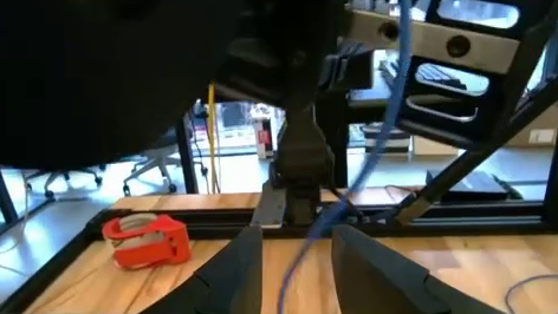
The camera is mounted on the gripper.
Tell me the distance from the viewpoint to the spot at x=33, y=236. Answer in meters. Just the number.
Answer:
2.440
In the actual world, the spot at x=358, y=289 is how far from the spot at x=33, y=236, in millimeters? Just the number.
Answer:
2934
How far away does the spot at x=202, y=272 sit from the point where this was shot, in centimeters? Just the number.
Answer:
7.4
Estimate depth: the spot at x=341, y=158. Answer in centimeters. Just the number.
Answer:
99.5
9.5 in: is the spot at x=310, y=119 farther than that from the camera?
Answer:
yes
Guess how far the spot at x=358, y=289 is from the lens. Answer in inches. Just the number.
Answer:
3.3
